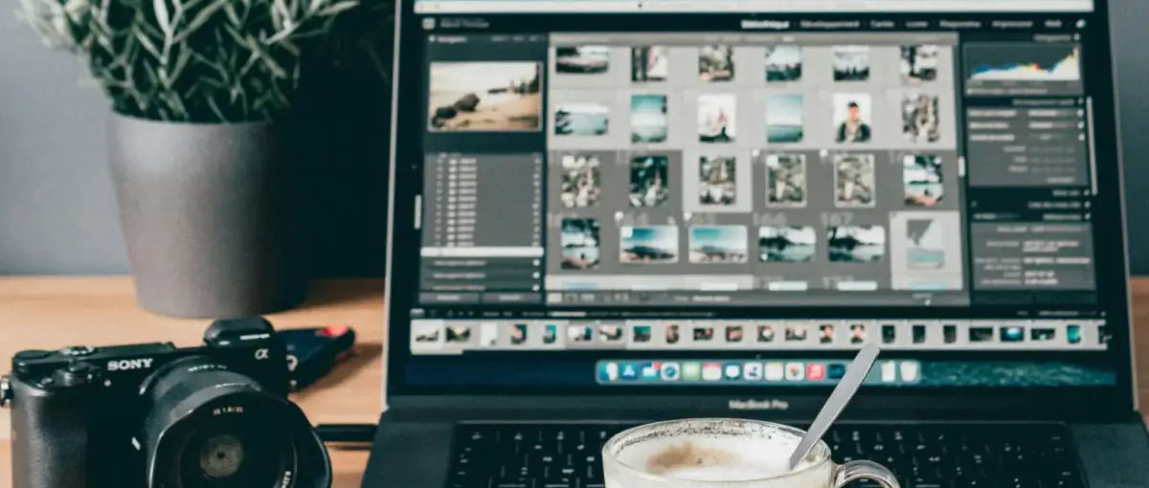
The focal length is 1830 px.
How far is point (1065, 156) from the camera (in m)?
0.829
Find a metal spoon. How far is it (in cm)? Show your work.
Pixel: (837, 401)
Edge pixels: (791, 469), (875, 344)
Span in pixels = sqrt((875 - 791)**2 + (469 - 344)**2) = 151 px
Physical span ~ 5.4 cm
Distance from the camera = focal length * physical span / span in pixels = 1830 * 5.4 / 151 = 65.4 cm
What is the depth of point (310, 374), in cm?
87.2
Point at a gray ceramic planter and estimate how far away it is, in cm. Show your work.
Pixel: (205, 216)
Edge pixels: (143, 120), (262, 312)
Span in pixels = sqrt((262 - 143)**2 + (312 - 120)**2) = 226 px
Physical span ~ 11.5 cm
Distance from the camera = focal length * physical span / span in pixels = 1830 * 11.5 / 226 = 93.1 cm
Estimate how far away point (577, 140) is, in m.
0.837
